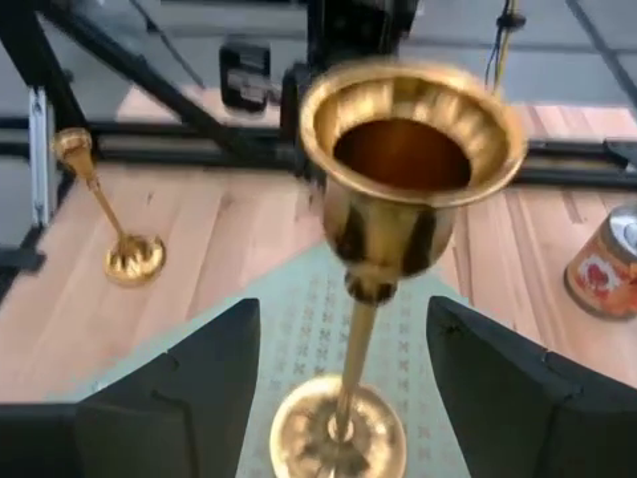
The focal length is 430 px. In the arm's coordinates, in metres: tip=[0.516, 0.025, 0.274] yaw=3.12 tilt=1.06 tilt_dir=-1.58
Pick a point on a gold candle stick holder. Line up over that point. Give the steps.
Gold candle stick holder: at (137, 252)
Going straight down, the gripper lands at: (350, 316)
Offset right in the picture: about -0.201 m
Offset up in the picture: about 0.235 m
Picture right, in the arm's axes = (cos(yaw), sin(yaw)) = (cos(3.12), sin(3.12)) = (-1.000, 0.022)
Picture up, in the arm's axes = (-sin(yaw), cos(yaw)) = (-0.022, -1.000)
Move = offset right * picture right + offset up * picture up = -0.201 * (-1.000, 0.022) + 0.235 * (-0.022, -1.000) = (0.196, -0.239) m
New position = tip + move = (0.516, 0.025) + (0.196, -0.239) = (0.712, -0.214) m
Length of the move = sqrt(0.196^2 + (-0.239)^2) = 0.309 m
Lined up before moving (within 0.02 m)? 0.309 >= 0.02, so no
